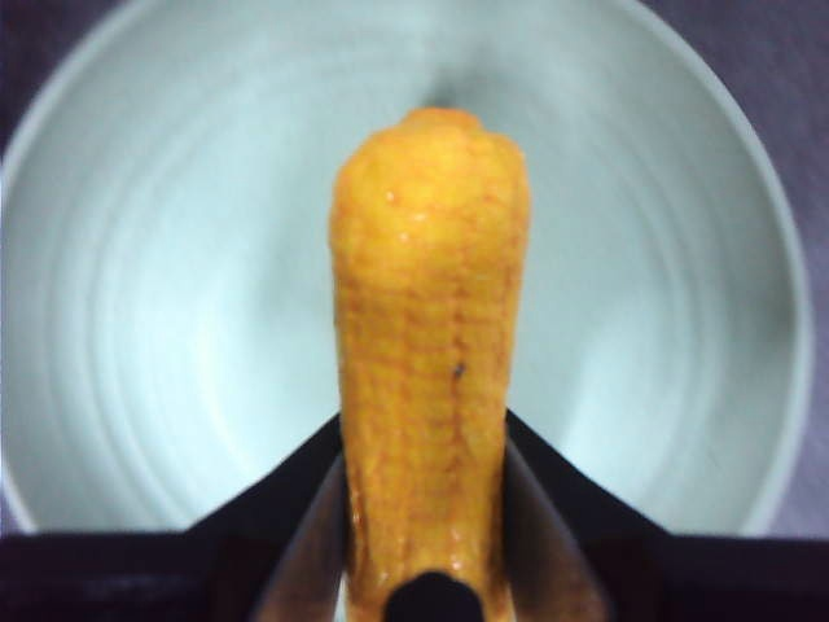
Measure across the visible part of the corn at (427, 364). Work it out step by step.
Real size: about 2.9 cm
Edge pixels: (340, 364), (509, 364)
Size in pixels = 509 - 340 = 169 px
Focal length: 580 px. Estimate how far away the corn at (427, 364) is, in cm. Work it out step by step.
Distance = focal length * real size / size in pixels = 580 * 2.9 / 169 = 10.0 cm
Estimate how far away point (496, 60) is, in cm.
14.1
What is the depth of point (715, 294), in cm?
15.6
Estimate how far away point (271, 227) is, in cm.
15.5
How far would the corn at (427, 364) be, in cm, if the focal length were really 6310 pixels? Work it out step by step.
Distance = focal length * real size / size in pixels = 6310 * 2.9 / 169 = 108.3 cm
